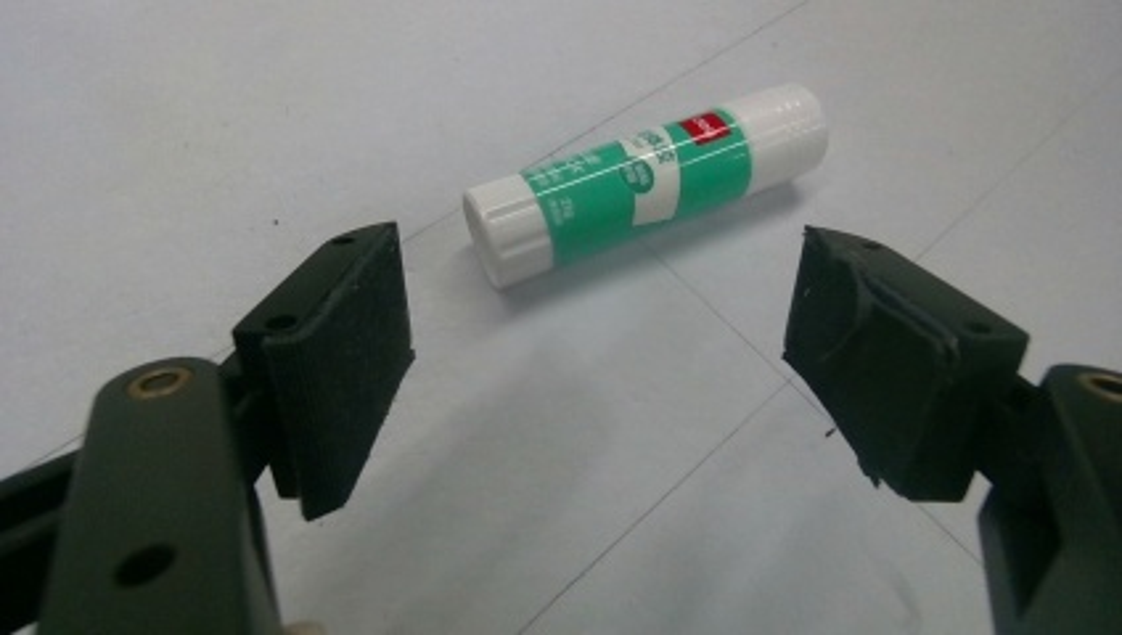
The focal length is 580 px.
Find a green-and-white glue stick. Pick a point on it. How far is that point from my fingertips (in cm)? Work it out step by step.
Where the fingertips would meet: at (586, 292), depth ≈ 10.8 cm
Green-and-white glue stick: at (554, 212), depth ≈ 13.5 cm
Forward = object depth - fingertip depth = 13.5 - 10.8 = 2.7 cm
Right of the fingertips ≈ -0.6 cm
Down from the fingertips ≈ -2.0 cm
Total distance = √(forward² + right² + down²) = √(2.7² + (-0.6)² + (-2.0)²) = 3.4 cm
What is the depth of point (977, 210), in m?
0.168
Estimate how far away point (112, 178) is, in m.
0.160
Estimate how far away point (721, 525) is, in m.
0.126
